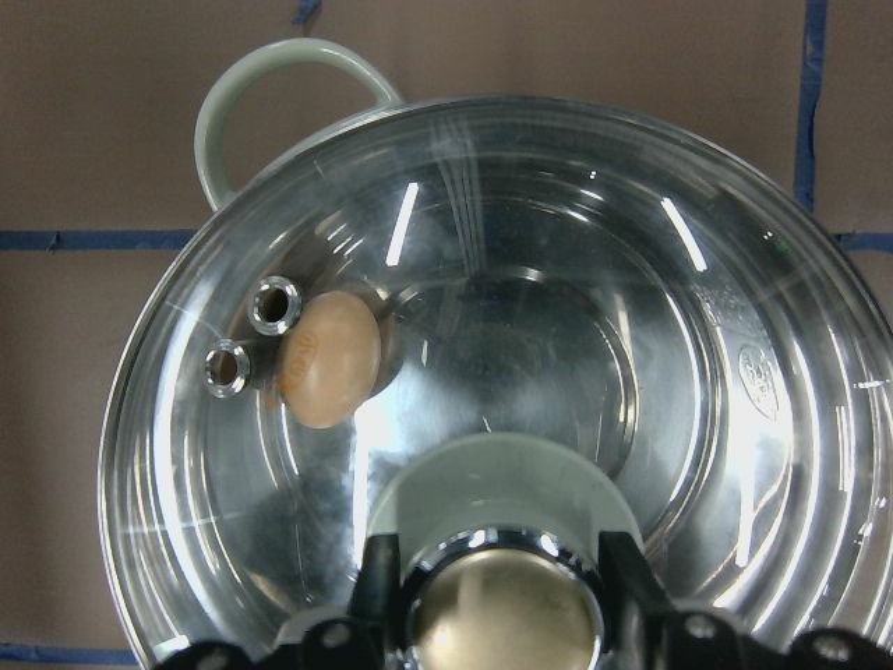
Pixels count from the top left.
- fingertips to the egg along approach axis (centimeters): 10.0
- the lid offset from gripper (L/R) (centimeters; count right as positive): 4.4
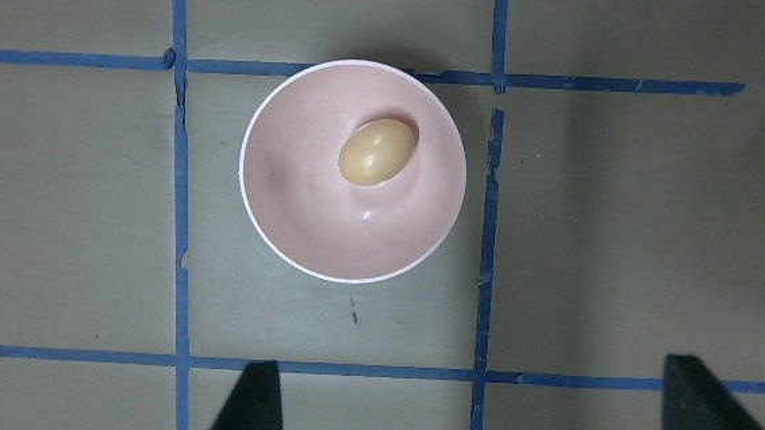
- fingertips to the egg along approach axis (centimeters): 29.1
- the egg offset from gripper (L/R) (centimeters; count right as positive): -4.2
